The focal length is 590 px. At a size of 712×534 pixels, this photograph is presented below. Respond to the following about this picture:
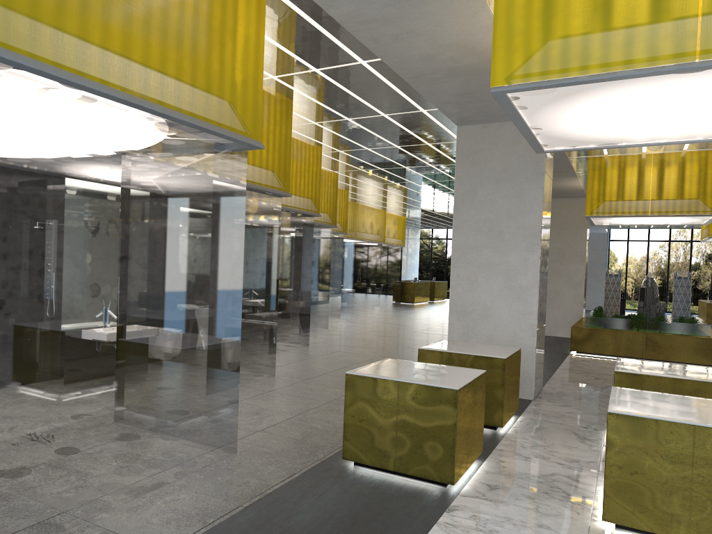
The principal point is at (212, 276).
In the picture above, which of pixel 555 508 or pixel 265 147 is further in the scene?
pixel 265 147

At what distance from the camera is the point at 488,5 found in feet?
21.6

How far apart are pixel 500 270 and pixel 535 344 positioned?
1543 mm

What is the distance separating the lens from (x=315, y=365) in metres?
14.3

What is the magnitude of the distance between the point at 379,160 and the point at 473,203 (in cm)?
779

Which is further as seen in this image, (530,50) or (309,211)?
(309,211)

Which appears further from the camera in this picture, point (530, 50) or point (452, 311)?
point (452, 311)

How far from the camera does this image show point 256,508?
5857 millimetres

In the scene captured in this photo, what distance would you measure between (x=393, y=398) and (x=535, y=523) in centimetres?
178

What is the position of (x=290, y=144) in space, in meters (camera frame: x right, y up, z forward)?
(1.68, 2.79, 12.62)

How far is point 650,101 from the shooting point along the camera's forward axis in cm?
581

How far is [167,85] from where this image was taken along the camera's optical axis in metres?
5.94

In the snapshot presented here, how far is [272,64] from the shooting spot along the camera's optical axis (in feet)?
34.0

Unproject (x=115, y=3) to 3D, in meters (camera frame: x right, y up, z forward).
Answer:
(-0.85, 2.44, 5.30)

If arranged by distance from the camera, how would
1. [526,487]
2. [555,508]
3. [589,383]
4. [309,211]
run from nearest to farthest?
1. [555,508]
2. [526,487]
3. [589,383]
4. [309,211]

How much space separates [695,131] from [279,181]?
6845 mm

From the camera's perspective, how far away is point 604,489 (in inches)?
221

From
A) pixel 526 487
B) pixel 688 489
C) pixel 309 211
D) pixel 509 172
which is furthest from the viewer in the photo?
pixel 309 211

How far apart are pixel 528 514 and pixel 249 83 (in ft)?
18.3

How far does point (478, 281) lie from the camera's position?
11896mm

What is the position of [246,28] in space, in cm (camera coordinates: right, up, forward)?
(42, 295, 707)

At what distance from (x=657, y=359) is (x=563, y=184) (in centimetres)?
607

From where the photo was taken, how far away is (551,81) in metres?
5.37
